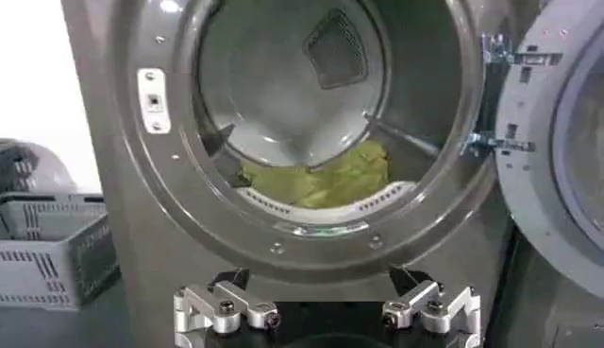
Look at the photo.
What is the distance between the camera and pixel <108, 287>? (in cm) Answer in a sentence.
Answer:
The range from the camera to pixel <108, 287> is 60.4 centimetres.
